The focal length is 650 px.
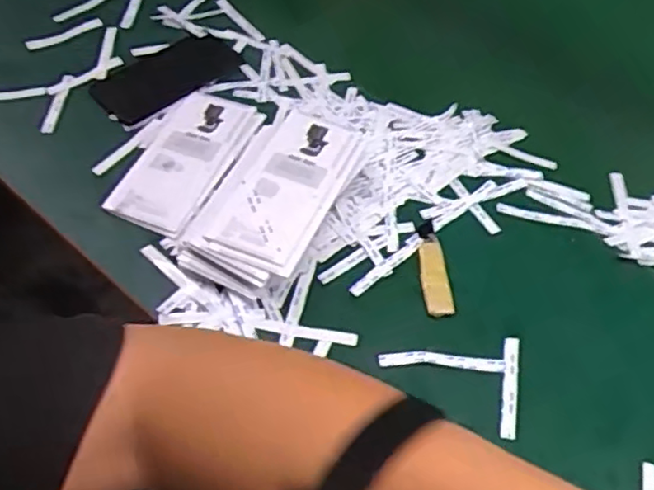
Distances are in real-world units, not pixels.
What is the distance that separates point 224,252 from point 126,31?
341mm

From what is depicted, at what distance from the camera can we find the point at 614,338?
56.6cm

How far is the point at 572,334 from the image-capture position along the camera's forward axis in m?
0.56

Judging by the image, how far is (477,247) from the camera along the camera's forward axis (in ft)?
2.02

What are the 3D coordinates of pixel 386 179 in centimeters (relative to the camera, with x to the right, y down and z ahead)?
(6.0, -6.6, 65.8)

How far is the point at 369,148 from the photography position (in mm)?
668

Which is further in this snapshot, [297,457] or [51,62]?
[51,62]

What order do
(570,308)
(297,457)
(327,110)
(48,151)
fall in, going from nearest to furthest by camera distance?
(297,457) < (570,308) < (48,151) < (327,110)

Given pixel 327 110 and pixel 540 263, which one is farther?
pixel 327 110

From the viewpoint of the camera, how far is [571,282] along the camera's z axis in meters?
0.57

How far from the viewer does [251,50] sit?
76.0cm

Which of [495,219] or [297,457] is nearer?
[297,457]

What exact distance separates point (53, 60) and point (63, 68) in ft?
0.04

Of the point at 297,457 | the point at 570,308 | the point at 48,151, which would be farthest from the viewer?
the point at 48,151

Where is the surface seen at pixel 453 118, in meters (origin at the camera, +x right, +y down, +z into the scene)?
(0.142, -0.142, 0.731)

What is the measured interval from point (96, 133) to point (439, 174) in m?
0.35

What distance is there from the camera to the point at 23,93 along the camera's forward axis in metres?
0.69

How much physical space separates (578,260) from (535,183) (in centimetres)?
11.4

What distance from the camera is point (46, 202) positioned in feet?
1.97

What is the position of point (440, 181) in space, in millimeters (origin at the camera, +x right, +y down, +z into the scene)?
(116, -65, 667)

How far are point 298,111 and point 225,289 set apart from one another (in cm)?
22.5

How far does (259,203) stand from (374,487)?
1.210 feet

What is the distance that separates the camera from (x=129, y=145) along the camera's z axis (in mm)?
642
